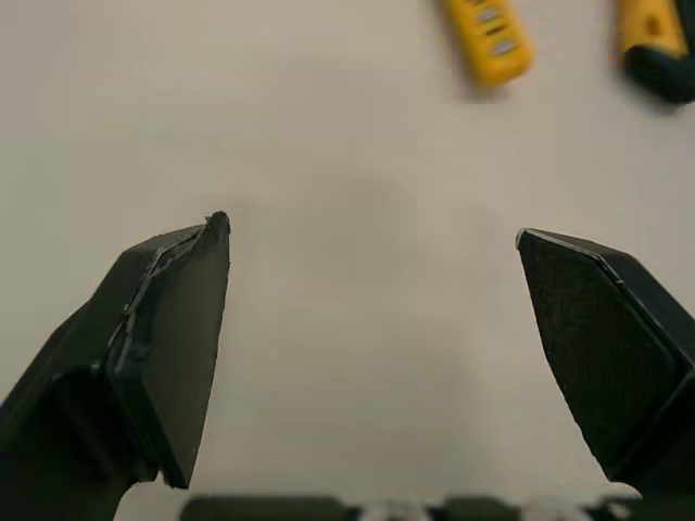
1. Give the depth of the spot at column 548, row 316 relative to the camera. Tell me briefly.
About 8.6 cm from the camera.
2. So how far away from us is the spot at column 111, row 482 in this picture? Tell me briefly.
Its depth is about 6.0 cm.
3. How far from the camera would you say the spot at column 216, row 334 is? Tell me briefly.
The spot at column 216, row 334 sits about 8.5 cm away.
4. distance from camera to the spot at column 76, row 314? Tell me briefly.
About 6.0 cm.
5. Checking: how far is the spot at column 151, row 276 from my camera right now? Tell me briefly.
6.4 cm from the camera.
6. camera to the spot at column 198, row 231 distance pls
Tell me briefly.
Roughly 8.3 cm.
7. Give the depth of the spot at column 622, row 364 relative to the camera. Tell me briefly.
Around 6.4 cm.
